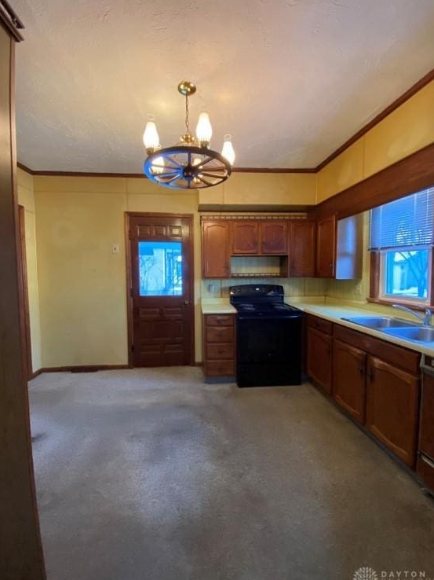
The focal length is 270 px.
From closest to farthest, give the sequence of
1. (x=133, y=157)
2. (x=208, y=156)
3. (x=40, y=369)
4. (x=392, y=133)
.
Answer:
(x=208, y=156), (x=392, y=133), (x=133, y=157), (x=40, y=369)

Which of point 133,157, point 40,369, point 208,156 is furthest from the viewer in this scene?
point 40,369

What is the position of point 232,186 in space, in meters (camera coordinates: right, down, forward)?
(0.20, -1.29, 3.31)

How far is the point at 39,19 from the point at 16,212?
1170mm

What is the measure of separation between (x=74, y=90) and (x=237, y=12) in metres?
1.25

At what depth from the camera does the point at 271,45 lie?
150 centimetres

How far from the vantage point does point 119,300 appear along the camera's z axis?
3688 millimetres

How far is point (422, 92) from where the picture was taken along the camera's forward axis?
1779 millimetres

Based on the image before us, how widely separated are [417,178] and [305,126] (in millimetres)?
1041

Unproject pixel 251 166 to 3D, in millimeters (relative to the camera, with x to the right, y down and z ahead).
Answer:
(426, -1530, 3281)

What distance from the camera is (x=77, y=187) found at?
352cm

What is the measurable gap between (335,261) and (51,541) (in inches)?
127

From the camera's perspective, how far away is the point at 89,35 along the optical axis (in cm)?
144

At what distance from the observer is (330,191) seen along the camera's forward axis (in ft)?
10.2

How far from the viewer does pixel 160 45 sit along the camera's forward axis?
4.88 feet

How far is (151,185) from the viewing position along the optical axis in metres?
3.61

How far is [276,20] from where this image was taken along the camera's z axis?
135 cm

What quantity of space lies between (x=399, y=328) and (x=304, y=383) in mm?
1375

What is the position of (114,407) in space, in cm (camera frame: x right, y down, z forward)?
(-105, 119, 275)

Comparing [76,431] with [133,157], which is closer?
[76,431]

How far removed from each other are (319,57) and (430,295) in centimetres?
201

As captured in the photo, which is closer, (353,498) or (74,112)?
(353,498)
